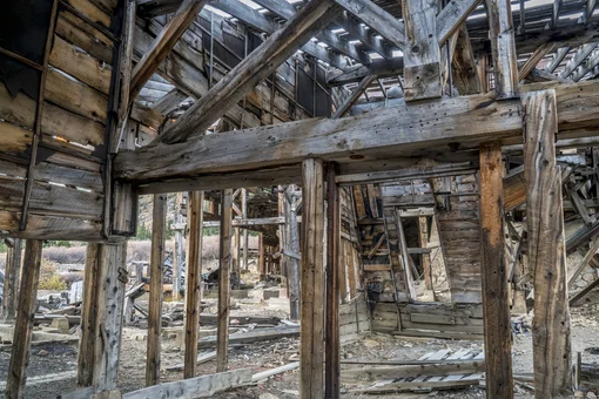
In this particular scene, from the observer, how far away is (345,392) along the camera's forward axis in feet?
21.0

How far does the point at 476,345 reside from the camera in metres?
8.93

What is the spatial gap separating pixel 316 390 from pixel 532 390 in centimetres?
389

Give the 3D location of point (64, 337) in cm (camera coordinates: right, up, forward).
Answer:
(-515, -303, 950)

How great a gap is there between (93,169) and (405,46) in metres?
3.19

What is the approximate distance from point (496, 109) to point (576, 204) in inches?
420

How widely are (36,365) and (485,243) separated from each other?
7838 millimetres

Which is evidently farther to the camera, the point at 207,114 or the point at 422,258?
the point at 422,258

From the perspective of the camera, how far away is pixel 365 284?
34.9ft

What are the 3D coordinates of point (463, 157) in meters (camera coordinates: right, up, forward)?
(1.35, 0.34, 3.50)

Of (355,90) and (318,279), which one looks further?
(355,90)

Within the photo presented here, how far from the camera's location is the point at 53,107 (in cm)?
402

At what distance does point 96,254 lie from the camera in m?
4.56

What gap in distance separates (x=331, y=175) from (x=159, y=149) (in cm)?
176

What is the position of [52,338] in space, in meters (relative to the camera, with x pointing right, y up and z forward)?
(-5.35, -3.02, 9.41)

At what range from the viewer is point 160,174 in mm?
4305

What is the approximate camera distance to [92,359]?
14.7 ft

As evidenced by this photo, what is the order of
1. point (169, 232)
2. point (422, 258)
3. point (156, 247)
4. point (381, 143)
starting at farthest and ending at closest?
1. point (169, 232)
2. point (422, 258)
3. point (156, 247)
4. point (381, 143)

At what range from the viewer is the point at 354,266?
34.4 ft

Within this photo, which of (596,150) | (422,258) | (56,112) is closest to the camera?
(56,112)

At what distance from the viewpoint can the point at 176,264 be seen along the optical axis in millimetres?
17330

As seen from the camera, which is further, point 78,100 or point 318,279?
point 78,100

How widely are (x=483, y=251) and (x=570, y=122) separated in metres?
1.06
